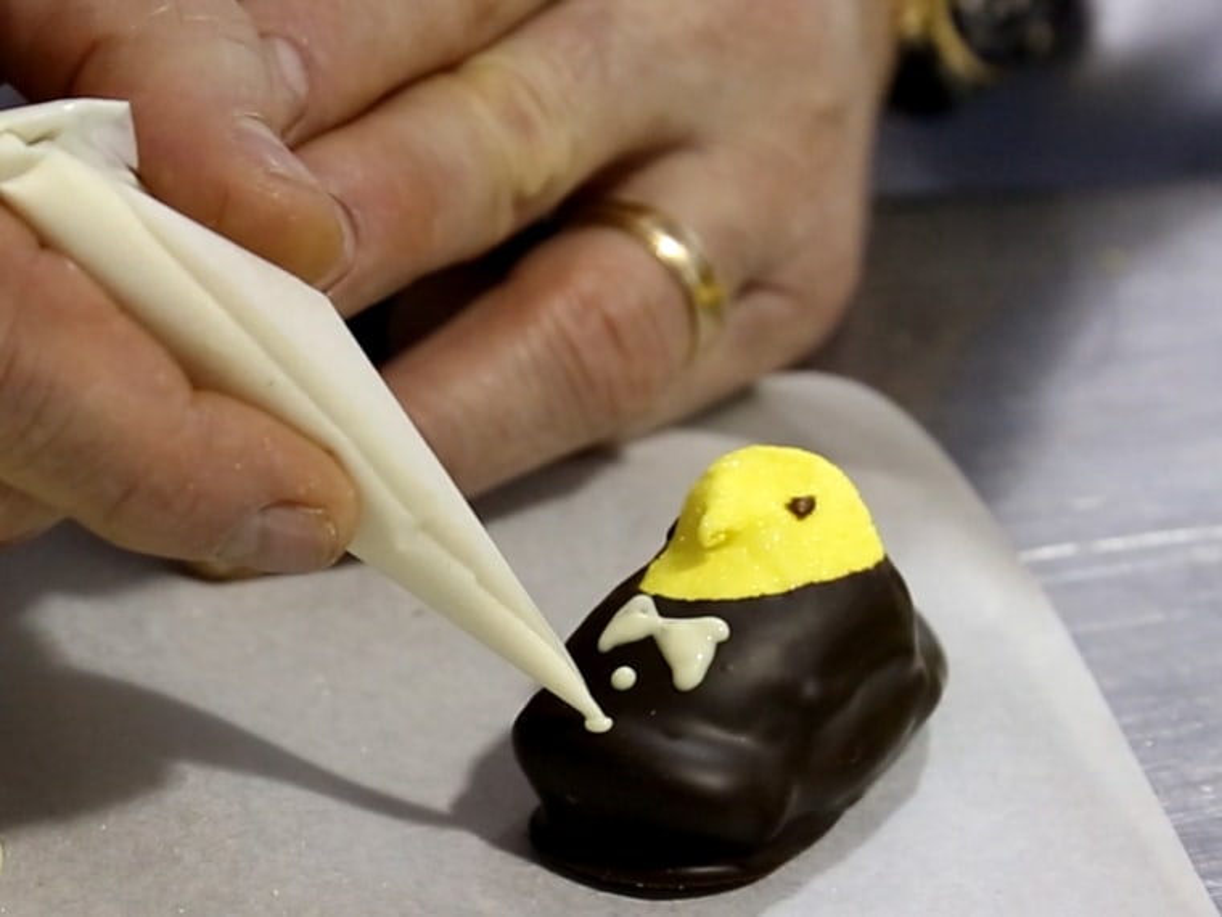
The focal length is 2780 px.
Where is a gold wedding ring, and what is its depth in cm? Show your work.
Location: (672, 259)
Edge pixels: (618, 201), (724, 324)
Size in pixels = sqrt((724 - 618)^2 + (324 - 201)^2) = 162 px
True size ≈ 2.0 cm
Depth = focal length * true size / size in pixels = 2780 * 2.0 / 162 = 34.3 cm
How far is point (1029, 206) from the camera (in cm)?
43.6
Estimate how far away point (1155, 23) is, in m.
0.444
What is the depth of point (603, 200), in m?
0.343
